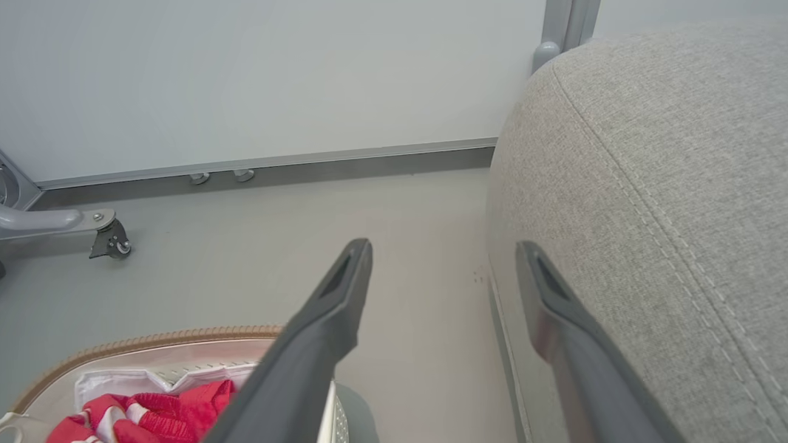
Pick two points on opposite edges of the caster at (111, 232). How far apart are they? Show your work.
True size ≈ 6.0 cm
Edges: (110, 256), (112, 220)
Apparent size = √((112 − 110)² + (256 − 220)²) = 36 px
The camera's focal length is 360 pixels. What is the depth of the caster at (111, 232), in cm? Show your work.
Depth = focal length × true size / apparent size = 360 × 6.0 / 36 = 60.0 cm
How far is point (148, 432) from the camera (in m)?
0.307
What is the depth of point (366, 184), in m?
0.695
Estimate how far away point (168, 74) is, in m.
0.534
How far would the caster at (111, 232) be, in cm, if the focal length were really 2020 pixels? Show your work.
Depth = focal length × true size / apparent size = 2020 × 6.0 / 36 = 336.7 cm
